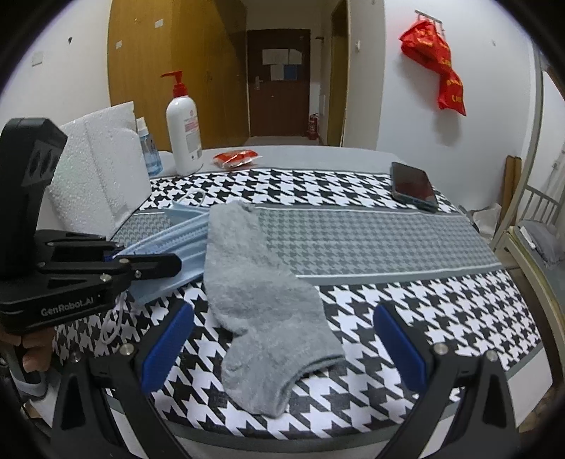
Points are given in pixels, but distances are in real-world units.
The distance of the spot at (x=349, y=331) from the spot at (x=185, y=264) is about 133 millimeters.
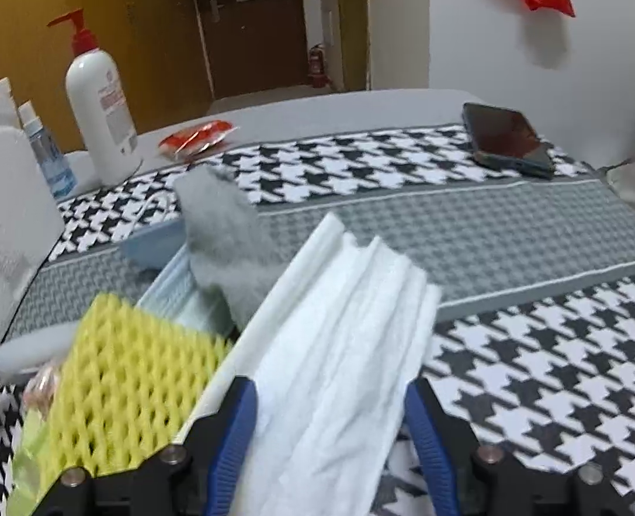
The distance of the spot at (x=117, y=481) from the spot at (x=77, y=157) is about 541 millimeters.
